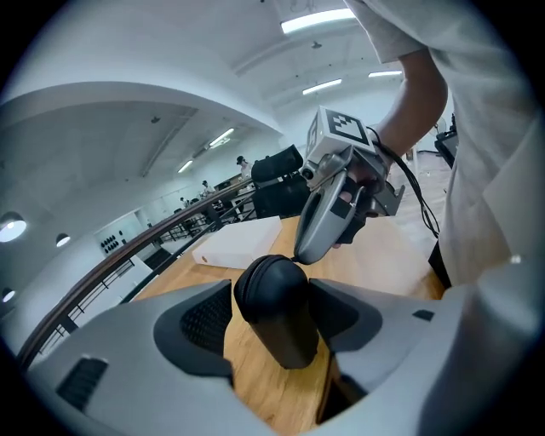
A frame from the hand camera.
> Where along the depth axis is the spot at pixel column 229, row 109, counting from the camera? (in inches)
61.2 in
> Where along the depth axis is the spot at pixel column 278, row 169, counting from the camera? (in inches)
29.4 in
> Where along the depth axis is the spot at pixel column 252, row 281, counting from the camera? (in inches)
3.2 in
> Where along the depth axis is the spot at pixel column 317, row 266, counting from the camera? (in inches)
11.4 in
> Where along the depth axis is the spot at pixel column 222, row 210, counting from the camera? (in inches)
110.8 in
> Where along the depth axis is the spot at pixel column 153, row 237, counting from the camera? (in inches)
24.5 in
